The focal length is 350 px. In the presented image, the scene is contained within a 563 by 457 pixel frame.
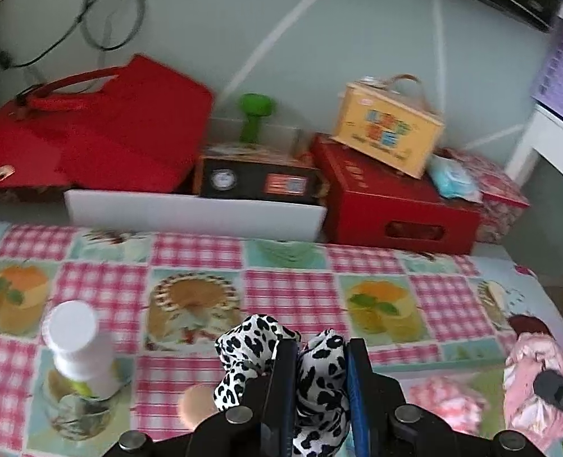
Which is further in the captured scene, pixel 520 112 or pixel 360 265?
pixel 520 112

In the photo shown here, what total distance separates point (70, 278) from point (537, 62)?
1.103 meters

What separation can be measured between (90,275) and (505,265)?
717 mm

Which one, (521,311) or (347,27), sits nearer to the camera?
(521,311)

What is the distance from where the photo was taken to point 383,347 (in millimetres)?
390

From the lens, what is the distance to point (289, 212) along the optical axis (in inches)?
20.77

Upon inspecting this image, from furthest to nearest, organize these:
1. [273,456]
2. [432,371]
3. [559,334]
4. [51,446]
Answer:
[559,334]
[432,371]
[51,446]
[273,456]

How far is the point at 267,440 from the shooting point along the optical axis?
7.0 cm

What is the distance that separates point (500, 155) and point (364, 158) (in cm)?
48.9

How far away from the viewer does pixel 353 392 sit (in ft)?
0.298

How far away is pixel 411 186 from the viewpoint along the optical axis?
652mm

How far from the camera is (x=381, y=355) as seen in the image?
0.380m

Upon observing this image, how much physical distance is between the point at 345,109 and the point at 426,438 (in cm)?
67.3

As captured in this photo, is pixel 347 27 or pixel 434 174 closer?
pixel 347 27

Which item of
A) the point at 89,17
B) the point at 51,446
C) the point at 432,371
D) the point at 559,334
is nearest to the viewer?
the point at 51,446

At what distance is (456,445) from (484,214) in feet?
2.608

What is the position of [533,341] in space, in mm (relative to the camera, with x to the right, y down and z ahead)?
(164, 71, 173)

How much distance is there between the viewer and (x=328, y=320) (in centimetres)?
40.9

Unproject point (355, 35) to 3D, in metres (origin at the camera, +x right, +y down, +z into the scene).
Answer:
(0.146, -0.414, 0.640)

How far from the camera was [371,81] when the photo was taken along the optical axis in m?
0.645

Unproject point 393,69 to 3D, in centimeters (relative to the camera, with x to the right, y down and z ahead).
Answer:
(24.2, -36.5, 69.3)

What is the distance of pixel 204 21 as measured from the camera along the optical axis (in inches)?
23.51

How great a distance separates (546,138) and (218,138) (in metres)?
0.805
